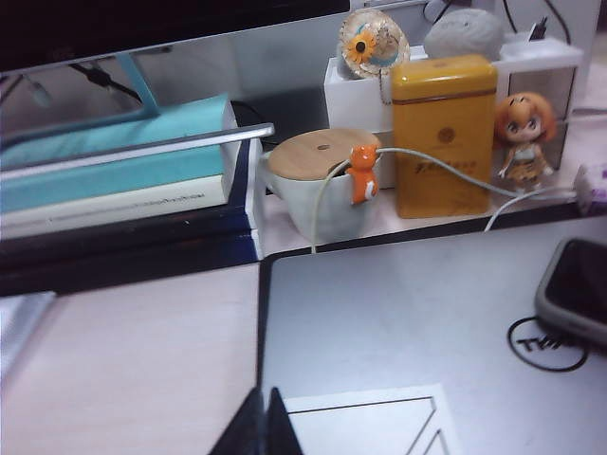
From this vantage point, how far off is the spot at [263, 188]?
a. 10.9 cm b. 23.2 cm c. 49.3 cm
c.

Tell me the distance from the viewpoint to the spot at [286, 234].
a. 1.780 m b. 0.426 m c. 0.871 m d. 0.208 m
b.

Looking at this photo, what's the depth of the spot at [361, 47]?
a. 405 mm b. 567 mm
a.

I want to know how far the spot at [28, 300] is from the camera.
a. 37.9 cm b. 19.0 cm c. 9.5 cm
a.

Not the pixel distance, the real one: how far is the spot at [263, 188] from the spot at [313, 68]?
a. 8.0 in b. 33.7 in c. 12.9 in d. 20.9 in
a.

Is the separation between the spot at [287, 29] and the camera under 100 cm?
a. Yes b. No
a.

